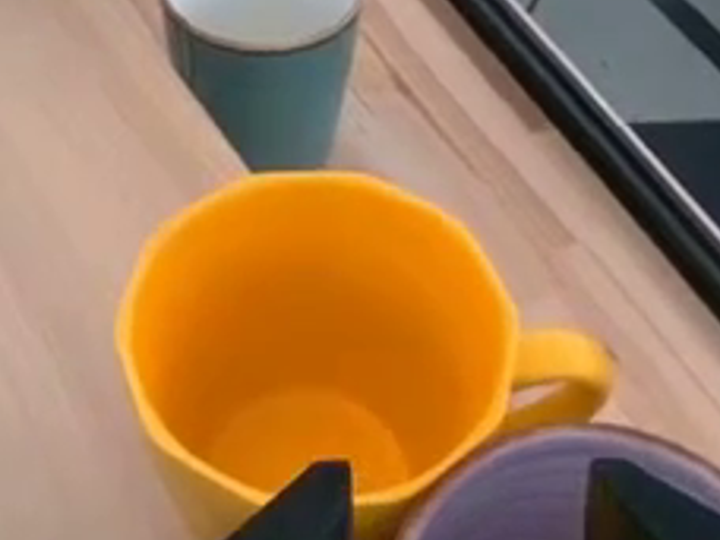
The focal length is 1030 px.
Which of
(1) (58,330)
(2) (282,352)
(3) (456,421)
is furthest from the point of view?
(1) (58,330)

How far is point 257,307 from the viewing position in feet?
0.852

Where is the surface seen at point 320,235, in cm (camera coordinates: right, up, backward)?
(-0.9, 0.8, -25.1)

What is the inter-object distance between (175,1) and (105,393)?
22.5cm

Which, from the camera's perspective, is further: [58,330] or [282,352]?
[58,330]

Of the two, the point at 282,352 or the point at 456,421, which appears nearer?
the point at 456,421

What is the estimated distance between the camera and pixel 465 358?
23.6cm

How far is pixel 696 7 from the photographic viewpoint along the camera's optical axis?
2.094 meters

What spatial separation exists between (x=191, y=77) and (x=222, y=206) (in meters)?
0.270

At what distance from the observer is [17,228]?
0.362 meters

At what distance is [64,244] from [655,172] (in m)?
0.358

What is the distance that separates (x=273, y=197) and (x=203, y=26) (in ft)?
0.845

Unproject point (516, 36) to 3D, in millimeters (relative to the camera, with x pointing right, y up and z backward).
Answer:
(98, 145, -644)

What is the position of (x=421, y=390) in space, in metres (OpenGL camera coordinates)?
(0.016, -0.031, -0.259)

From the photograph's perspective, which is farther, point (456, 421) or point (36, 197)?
point (36, 197)

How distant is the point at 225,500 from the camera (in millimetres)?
192

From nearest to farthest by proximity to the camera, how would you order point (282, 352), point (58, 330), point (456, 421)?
point (456, 421), point (282, 352), point (58, 330)

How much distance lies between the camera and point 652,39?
6.668ft

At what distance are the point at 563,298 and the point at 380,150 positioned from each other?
138 millimetres

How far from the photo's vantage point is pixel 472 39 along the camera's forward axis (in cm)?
65.8

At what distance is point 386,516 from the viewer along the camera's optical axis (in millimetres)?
213

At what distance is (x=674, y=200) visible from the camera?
1.900 ft
